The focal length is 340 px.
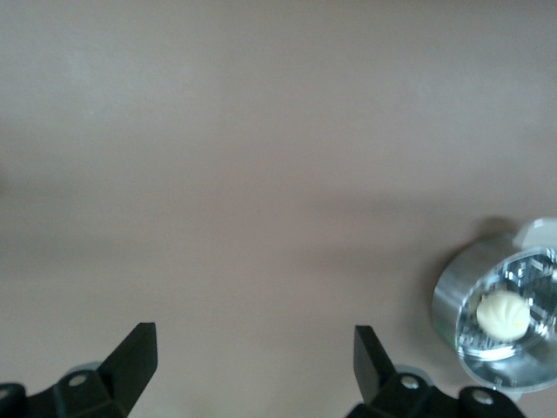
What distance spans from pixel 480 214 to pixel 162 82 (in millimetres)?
529

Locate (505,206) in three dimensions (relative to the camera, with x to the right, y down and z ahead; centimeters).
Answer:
(36.4, -0.6, 54.2)

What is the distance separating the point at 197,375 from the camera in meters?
0.583

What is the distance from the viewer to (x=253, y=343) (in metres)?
0.575

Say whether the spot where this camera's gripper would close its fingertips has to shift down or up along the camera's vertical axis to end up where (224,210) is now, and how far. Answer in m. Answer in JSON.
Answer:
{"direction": "up", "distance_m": 0.060}

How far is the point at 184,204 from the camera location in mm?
509

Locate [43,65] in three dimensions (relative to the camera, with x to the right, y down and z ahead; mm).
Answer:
(-323, -196, 453)

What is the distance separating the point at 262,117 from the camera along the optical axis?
0.484 metres

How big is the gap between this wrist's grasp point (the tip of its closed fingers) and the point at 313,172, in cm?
36.9

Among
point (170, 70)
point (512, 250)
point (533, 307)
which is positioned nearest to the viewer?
point (170, 70)

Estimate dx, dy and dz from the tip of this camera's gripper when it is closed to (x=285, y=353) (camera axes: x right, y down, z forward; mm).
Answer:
(20, 188, 419)

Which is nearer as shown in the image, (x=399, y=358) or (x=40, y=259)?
(x=40, y=259)

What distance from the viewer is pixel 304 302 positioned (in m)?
0.561

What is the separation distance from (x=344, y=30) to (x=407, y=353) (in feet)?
1.781

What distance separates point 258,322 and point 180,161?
292 millimetres

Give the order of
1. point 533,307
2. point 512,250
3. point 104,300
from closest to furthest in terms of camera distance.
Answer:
point 512,250 → point 104,300 → point 533,307

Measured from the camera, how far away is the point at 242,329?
1.860ft

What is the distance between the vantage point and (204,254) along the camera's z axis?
0.530 m

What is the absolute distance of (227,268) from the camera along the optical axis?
0.538m

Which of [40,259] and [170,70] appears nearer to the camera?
[170,70]

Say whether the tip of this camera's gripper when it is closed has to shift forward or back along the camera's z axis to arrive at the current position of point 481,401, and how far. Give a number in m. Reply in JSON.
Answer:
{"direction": "back", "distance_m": 0.070}

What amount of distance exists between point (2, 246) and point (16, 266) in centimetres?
3.6

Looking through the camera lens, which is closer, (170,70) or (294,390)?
(170,70)

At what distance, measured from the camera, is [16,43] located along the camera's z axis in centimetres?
44.4

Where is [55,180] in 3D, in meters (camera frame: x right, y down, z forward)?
(-0.331, -0.044, 0.490)

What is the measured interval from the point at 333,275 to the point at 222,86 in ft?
1.107

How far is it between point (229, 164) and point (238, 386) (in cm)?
39.1
